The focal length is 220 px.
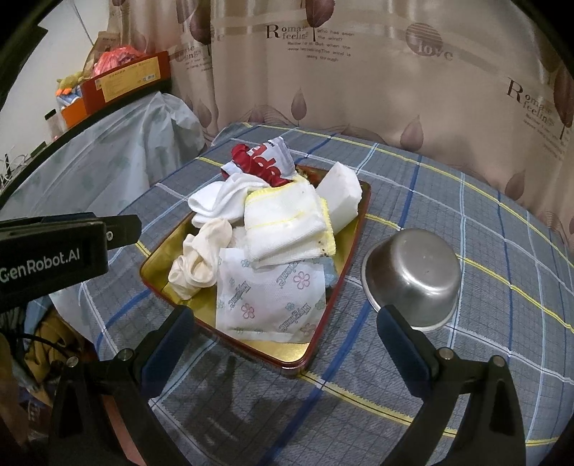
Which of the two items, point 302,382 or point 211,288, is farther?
point 211,288

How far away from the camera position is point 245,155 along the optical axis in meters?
0.236

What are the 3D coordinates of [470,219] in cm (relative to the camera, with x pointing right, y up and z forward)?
(31.4, 4.1, 27.8)

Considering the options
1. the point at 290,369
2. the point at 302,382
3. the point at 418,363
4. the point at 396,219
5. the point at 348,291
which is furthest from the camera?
the point at 396,219

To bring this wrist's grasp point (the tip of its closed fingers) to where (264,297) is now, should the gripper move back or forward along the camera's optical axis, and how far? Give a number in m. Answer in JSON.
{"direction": "forward", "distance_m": 0.041}

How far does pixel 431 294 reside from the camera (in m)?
0.166

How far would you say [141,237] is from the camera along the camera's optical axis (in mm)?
276

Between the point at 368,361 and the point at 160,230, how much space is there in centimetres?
30.5

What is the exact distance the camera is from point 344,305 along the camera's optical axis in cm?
20.3

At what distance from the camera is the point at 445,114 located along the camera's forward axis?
29.9 centimetres

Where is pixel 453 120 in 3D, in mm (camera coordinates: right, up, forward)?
(336, 247, 296)

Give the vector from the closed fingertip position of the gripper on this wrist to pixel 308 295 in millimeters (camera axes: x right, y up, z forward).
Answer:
(17, -5, 45)

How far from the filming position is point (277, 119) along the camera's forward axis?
0.544 m

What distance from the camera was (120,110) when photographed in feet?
1.586

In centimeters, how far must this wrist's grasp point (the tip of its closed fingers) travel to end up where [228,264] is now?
7.6

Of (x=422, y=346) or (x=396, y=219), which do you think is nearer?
(x=422, y=346)

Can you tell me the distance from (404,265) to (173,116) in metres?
0.871

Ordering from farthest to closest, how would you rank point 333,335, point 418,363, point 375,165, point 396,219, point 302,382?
point 375,165 → point 396,219 → point 333,335 → point 302,382 → point 418,363

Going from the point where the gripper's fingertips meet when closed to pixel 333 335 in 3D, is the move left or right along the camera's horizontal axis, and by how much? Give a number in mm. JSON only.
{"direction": "right", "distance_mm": 42}

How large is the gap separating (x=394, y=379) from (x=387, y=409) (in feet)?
0.094

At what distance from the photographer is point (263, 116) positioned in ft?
1.844

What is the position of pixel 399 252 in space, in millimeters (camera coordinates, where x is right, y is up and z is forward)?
(110, -8, 194)

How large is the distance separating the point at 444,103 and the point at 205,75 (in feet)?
1.859

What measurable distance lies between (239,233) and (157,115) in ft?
2.438

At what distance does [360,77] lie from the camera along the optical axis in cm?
34.5

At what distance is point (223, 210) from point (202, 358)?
0.140m

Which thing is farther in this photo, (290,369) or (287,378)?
(287,378)
